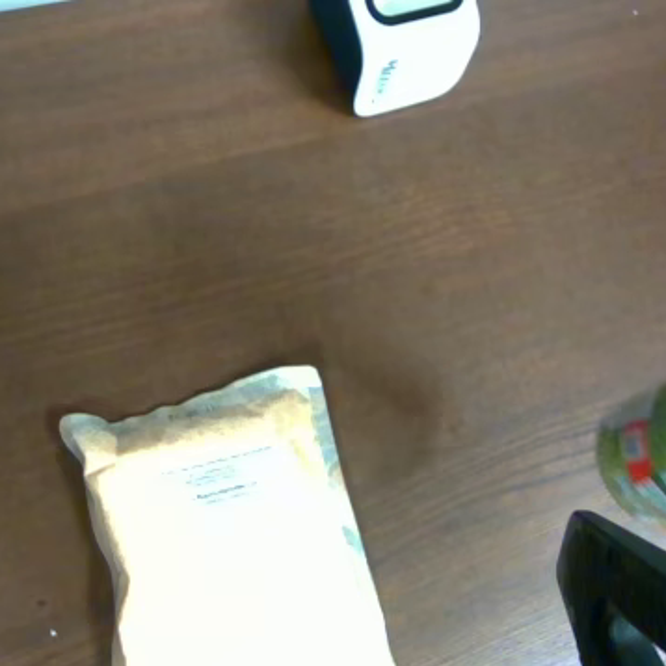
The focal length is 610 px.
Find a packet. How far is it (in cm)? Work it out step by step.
Location: (220, 505)
Edges: (112, 568), (352, 514)
Span in pixels = sqrt((352 - 112)**2 + (568 - 514)**2) = 246 px
Real span ~ 13.3 cm
Distance from the camera = focal length * real span / span in pixels = 610 * 13.3 / 246 = 33.0 cm
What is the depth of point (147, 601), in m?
0.306
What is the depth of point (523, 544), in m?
0.367
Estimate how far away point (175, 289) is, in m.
0.376
